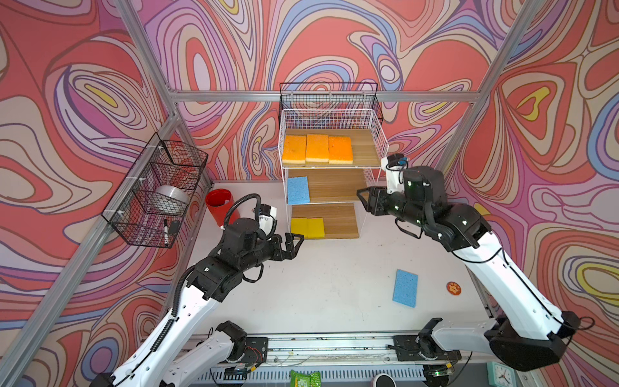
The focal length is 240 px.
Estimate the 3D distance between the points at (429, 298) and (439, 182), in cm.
59.2
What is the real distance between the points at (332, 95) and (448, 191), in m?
0.750
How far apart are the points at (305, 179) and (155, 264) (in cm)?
60.6
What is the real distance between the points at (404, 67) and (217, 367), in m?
1.195
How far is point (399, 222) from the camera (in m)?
1.083
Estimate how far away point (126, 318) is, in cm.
70.2
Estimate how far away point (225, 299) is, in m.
0.488
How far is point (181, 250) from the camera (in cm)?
100.6
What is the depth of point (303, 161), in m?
0.696
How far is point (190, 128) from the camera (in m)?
1.026
